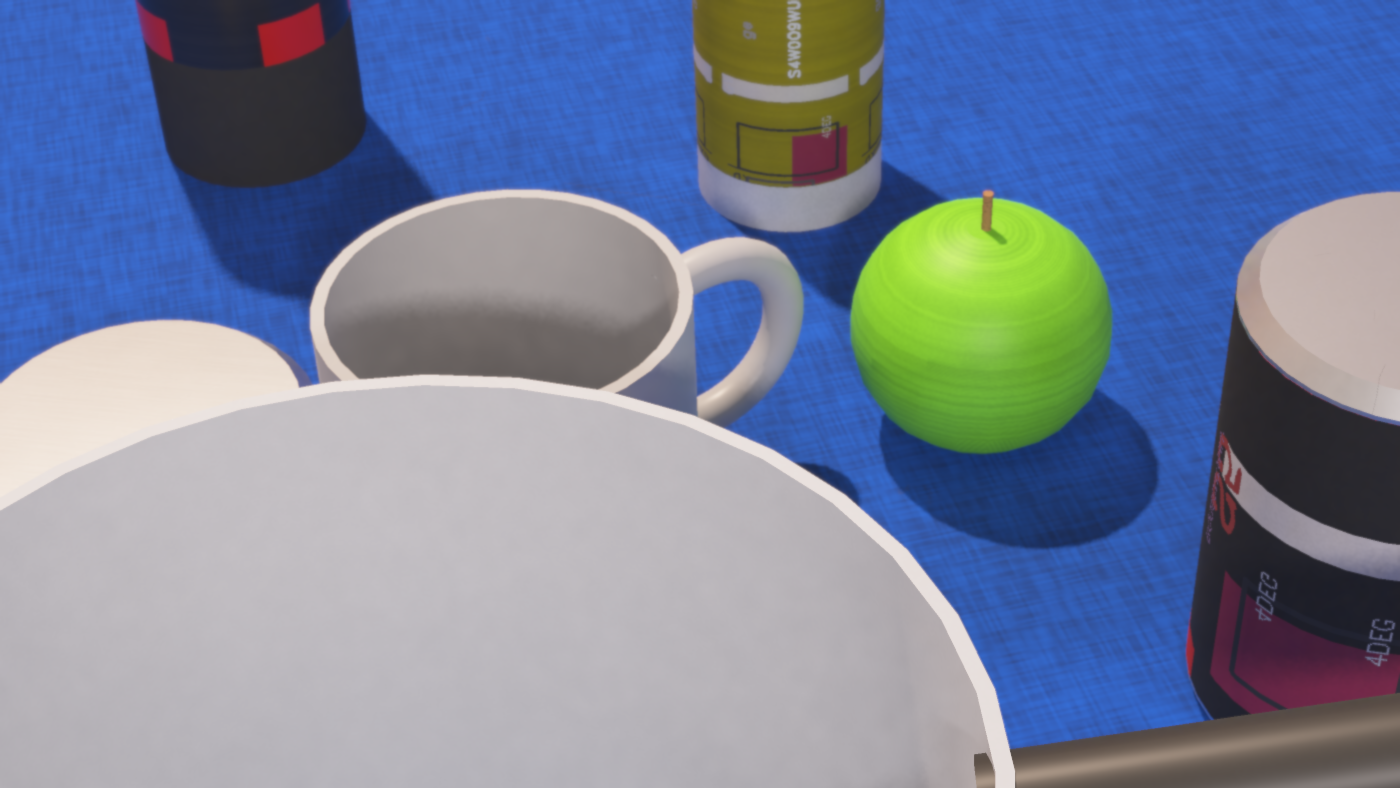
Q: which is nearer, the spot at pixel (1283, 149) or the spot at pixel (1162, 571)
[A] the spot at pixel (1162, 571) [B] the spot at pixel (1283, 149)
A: [A] the spot at pixel (1162, 571)
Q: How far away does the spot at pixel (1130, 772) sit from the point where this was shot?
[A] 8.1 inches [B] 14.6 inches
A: [B] 14.6 inches
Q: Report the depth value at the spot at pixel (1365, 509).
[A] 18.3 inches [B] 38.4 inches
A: [A] 18.3 inches
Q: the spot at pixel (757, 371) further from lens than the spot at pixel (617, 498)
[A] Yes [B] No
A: [A] Yes
